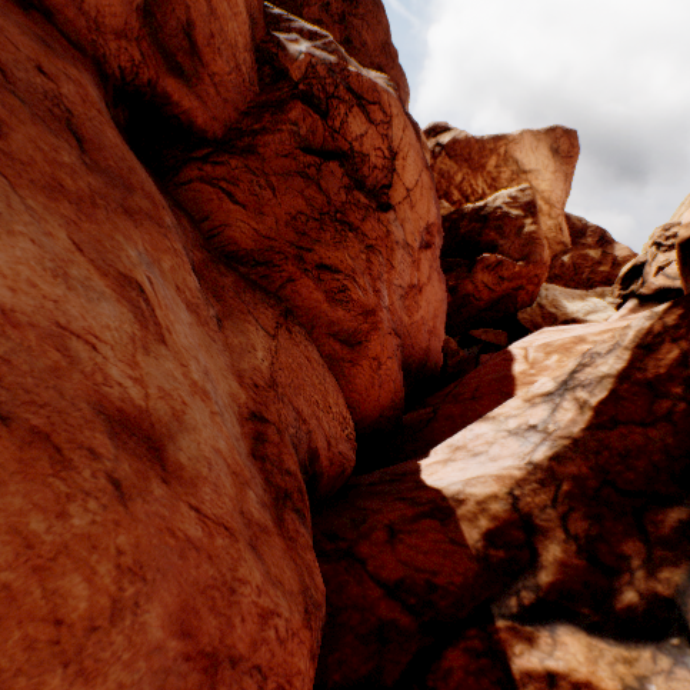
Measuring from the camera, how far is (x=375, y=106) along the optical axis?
19747 millimetres

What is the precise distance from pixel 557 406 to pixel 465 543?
375 centimetres

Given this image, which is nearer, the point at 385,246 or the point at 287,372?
the point at 287,372

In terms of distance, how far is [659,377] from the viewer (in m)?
9.56

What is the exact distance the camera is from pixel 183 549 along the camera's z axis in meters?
4.46

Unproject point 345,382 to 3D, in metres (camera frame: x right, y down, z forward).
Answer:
(-0.01, 1.06, 12.68)

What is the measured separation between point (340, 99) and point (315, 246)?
26.7 ft

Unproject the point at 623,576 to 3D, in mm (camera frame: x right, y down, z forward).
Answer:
(5075, 4236, 8203)

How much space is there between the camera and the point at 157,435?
5135 millimetres

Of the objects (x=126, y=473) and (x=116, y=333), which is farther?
(x=116, y=333)

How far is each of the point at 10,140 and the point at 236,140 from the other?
1021 cm

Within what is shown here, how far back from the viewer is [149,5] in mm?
12950

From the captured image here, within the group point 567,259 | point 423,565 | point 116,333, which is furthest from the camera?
point 567,259

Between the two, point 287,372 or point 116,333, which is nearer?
point 116,333

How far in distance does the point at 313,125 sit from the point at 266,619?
56.9ft

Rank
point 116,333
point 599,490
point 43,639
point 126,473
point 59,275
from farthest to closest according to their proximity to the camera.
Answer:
point 599,490 → point 116,333 → point 59,275 → point 126,473 → point 43,639

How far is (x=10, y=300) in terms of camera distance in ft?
14.7

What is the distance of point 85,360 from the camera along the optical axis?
16.1ft

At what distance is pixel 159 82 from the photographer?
1282 cm

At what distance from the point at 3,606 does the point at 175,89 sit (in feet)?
45.5

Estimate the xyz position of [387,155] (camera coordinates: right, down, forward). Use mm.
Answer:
(1825, -8102, 20055)

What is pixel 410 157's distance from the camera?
21211 mm

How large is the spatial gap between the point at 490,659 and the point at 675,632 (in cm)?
307
